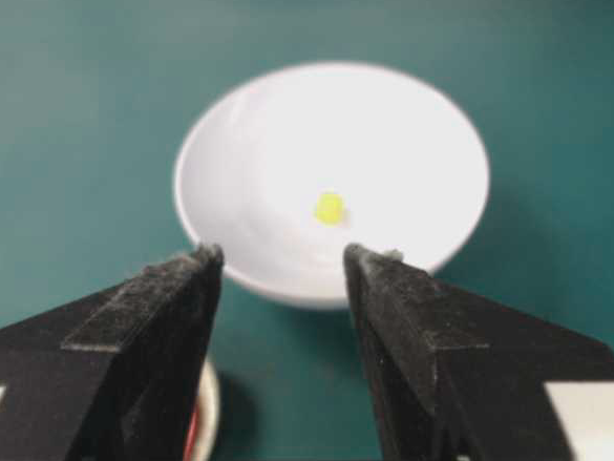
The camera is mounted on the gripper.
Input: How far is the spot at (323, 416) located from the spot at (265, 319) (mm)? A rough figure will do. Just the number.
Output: 63
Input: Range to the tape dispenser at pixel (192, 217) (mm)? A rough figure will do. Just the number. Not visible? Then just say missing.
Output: missing
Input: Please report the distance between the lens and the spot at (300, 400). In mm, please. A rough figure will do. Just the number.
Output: 335
